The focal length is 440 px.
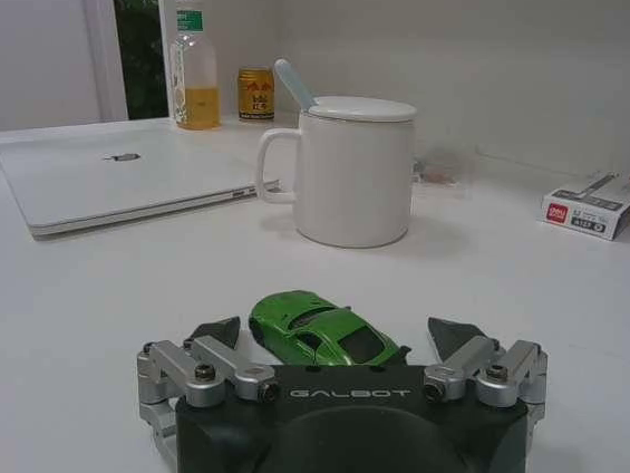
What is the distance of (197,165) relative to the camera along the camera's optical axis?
45.5 cm

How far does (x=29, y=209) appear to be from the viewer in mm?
332

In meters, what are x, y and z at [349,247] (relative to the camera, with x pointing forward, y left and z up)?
(0.315, -0.025, -0.008)

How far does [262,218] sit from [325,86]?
20.34 inches

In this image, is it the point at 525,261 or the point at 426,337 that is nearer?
the point at 426,337

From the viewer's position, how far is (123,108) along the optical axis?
203.8cm

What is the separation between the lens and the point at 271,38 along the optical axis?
2.797ft

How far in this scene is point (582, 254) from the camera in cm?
31.8

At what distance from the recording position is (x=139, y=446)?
0.158 metres

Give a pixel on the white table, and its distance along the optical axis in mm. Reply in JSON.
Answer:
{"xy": [96, 291], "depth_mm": 251}

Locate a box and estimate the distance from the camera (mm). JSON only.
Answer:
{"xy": [598, 204], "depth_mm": 351}

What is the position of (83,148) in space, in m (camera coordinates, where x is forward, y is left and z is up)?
(0.506, 0.273, 0.103)

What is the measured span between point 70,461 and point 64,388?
0.130ft

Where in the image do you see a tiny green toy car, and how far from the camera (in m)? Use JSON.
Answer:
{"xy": [321, 331], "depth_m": 0.185}

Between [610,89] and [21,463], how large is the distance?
0.575 m

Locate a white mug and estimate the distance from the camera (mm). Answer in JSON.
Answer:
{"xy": [352, 169], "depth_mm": 293}

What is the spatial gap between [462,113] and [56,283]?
53.8 cm

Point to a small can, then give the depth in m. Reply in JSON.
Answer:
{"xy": [255, 94], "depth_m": 0.738}

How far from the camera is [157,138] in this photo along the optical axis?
570 millimetres

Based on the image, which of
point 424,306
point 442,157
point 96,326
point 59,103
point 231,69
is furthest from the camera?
point 59,103

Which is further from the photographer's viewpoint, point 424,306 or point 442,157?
point 442,157

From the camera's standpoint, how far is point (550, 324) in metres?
0.238
